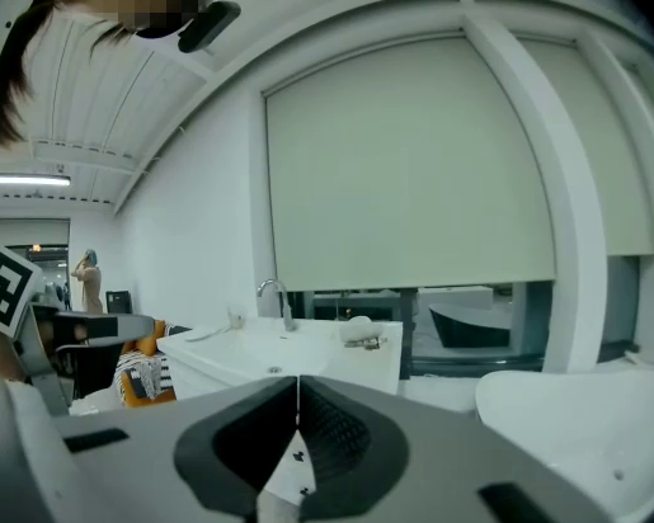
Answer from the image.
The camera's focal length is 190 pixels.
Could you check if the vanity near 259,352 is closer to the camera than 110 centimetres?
Yes
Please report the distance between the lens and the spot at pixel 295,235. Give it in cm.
113.7 centimetres
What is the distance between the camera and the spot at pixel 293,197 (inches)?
45.0 inches
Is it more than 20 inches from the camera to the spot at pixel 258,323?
Yes
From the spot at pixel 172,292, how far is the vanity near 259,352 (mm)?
1389 millimetres
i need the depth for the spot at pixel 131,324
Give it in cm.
12.8 centimetres
